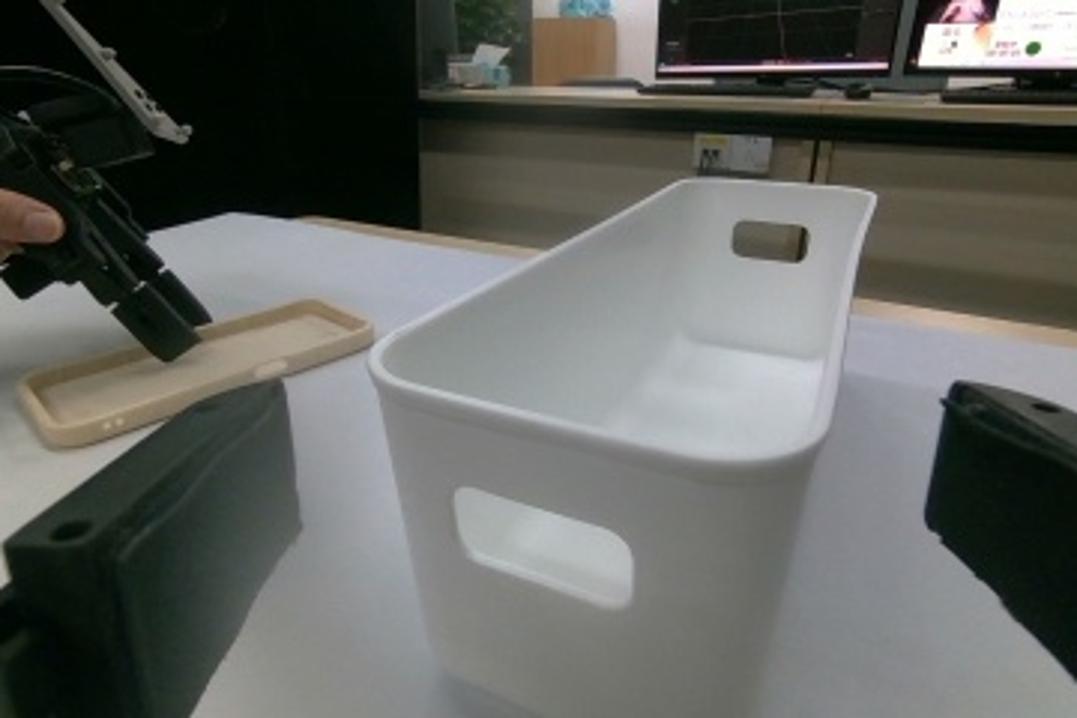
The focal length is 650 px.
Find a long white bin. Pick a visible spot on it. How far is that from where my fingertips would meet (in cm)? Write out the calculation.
Where the fingertips would meet: at (600, 395), depth ≈ 11.2 cm
Long white bin: at (635, 372), depth ≈ 32.9 cm
Ahead = object depth - fingertip depth = 32.9 - 11.2 = 21.7 cm
Right of the fingertips ≈ 3.5 cm
Down from the fingertips ≈ 0.1 cm
Straight-line distance = √(ahead² + right² + down²) = √(21.7² + 3.5² + 0.1²) = 22.0 cm
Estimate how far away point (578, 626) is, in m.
0.14
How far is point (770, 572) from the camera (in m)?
0.12
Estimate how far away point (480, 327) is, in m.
0.19
